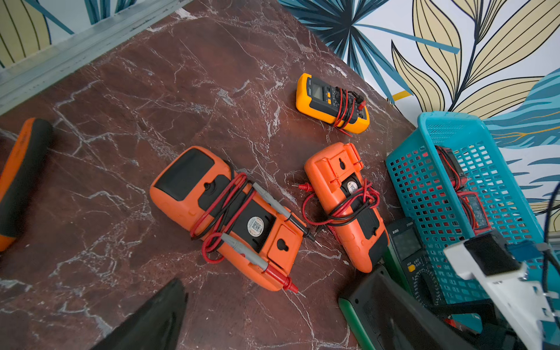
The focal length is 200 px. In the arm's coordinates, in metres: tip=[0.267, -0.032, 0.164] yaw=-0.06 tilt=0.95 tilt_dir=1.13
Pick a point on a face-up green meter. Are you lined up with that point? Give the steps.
Face-up green meter: pixel (407, 259)
Where the gripper would land if lowered straight down: (216, 270)
Gap right in the picture ≈ 0.290 m
Gap up in the picture ≈ 0.010 m
Picture right, in the arm's axes = (cos(yaw), sin(yaw)) = (cos(-0.06), sin(-0.06)) = (0.998, -0.060)
Picture up, in the arm's axes = (-sin(yaw), cos(yaw)) = (0.060, 0.998)
Move = gap right × picture right + gap up × picture up = 0.290 × (0.998, -0.060) + 0.010 × (0.060, 0.998) = (0.290, -0.007) m
Goal = tip + move = (0.267, -0.032) + (0.290, -0.007) = (0.557, -0.039) m
Distance to move = √(0.290² + (-0.007)²) = 0.290 m
Lined up (within 0.02 m)? 0.290 ≥ 0.02, so no
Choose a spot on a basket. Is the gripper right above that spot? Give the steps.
Basket: pixel (428, 198)
Where the gripper would land if lowered straight down: (216, 270)
Gap right in the picture ≈ 0.317 m
Gap up in the picture ≈ 0.097 m
Picture right, in the arm's axes = (cos(yaw), sin(yaw)) = (cos(-0.06), sin(-0.06)) = (0.998, -0.060)
Picture up, in the arm's axes = (-sin(yaw), cos(yaw)) = (0.060, 0.998)
Move = gap right × picture right + gap up × picture up = 0.317 × (0.998, -0.060) + 0.097 × (0.060, 0.998) = (0.322, 0.078) m
Goal = tip + move = (0.267, -0.032) + (0.322, 0.078) = (0.589, 0.046) m
Distance to move = √(0.322² + 0.078²) = 0.331 m
Lined up (within 0.02 m)? 0.331 ≥ 0.02, so no
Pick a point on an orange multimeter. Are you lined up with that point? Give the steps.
Orange multimeter: pixel (333, 168)
Where the gripper would land if lowered straight down: (216, 270)
Gap right in the picture ≈ 0.127 m
Gap up in the picture ≈ 0.117 m
Picture right, in the arm's axes = (cos(yaw), sin(yaw)) = (cos(-0.06), sin(-0.06)) = (0.998, -0.060)
Picture up, in the arm's axes = (-sin(yaw), cos(yaw)) = (0.060, 0.998)
Move = gap right × picture right + gap up × picture up = 0.127 × (0.998, -0.060) + 0.117 × (0.060, 0.998) = (0.134, 0.109) m
Goal = tip + move = (0.267, -0.032) + (0.134, 0.109) = (0.401, 0.077) m
Distance to move = √(0.134² + 0.109²) = 0.173 m
Lined up (within 0.02 m)? 0.173 ≥ 0.02, so no
